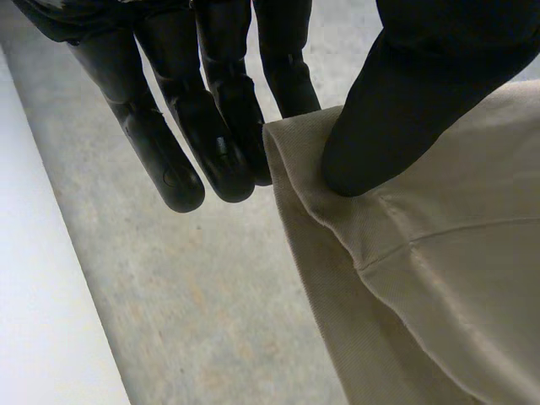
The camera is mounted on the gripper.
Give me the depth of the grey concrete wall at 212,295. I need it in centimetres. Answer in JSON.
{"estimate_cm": 77.0}

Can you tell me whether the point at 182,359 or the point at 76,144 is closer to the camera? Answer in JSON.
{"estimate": "point at 182,359"}

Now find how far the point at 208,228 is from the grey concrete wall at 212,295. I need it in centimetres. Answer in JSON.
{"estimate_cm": 16.3}

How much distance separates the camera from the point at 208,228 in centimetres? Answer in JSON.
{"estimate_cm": 82.0}

